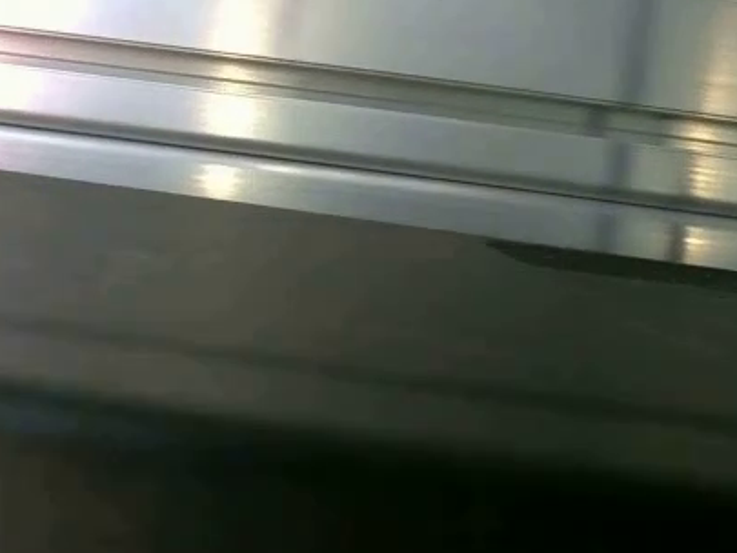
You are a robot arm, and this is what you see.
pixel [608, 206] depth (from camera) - 0.198 m
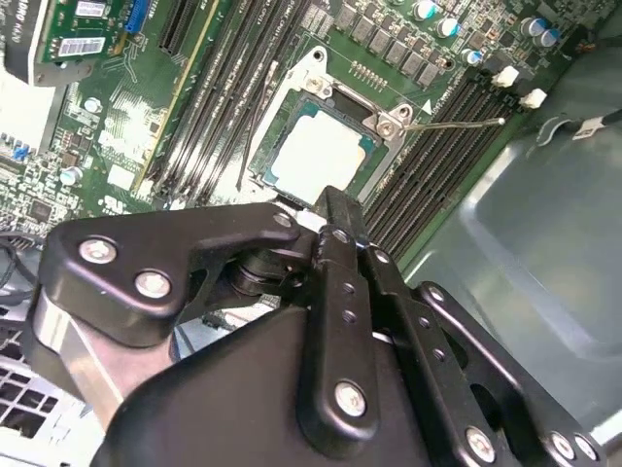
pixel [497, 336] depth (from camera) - 0.172 m
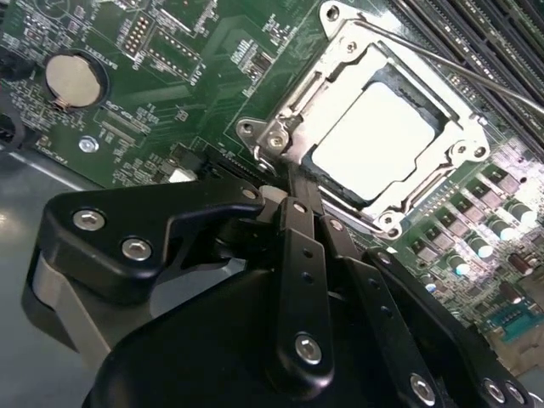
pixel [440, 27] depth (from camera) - 0.131 m
